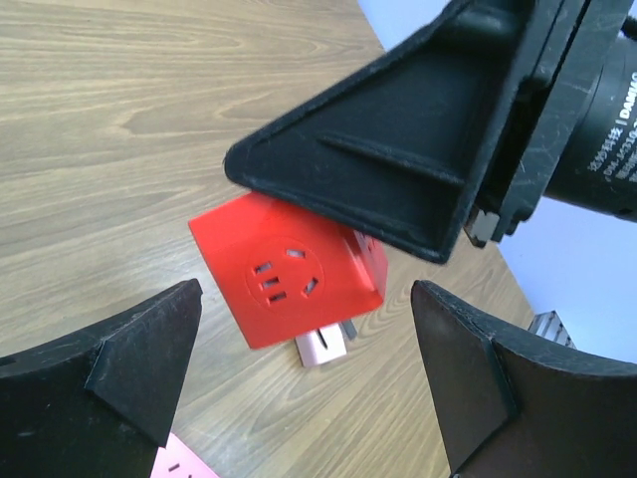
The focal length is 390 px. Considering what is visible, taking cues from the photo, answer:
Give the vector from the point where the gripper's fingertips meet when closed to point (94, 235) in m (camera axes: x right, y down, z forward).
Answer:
(-0.165, -0.023, 0.141)

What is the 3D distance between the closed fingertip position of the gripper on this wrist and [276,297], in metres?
0.012

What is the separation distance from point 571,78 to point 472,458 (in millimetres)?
98

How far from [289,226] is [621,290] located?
0.733m

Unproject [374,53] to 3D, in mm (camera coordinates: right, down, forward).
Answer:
(97, -346, 700)

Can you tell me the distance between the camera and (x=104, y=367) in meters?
0.086

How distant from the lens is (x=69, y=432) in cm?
7.4

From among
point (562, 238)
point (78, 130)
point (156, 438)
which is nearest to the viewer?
point (156, 438)

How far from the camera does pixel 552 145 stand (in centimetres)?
10.5

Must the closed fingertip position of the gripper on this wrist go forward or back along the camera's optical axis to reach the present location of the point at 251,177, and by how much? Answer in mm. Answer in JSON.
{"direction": "back", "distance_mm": 19}

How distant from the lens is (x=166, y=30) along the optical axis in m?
0.411

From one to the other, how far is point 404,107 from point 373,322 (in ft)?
1.169

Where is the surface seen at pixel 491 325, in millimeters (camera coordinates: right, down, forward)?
(42, 20, 96)

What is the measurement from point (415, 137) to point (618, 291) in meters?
0.729

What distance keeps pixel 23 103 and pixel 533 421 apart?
0.375 m

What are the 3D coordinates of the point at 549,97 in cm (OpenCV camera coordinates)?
(5.9, -3.8, 10.0)

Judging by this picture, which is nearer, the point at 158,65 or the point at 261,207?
the point at 261,207

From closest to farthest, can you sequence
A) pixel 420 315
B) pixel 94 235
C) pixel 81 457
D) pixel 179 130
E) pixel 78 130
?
1. pixel 81 457
2. pixel 420 315
3. pixel 94 235
4. pixel 78 130
5. pixel 179 130

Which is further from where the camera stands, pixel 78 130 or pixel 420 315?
pixel 78 130

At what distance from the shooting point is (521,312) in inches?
26.90

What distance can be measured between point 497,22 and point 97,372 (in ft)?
0.404

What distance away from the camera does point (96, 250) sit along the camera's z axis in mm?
288

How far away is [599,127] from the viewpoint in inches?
4.50

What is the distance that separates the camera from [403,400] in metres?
0.426

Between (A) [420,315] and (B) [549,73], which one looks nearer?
(B) [549,73]

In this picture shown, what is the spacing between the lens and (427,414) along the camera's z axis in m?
0.441

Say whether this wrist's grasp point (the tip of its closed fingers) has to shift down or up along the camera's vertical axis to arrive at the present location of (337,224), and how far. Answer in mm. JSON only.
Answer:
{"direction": "up", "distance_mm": 23}
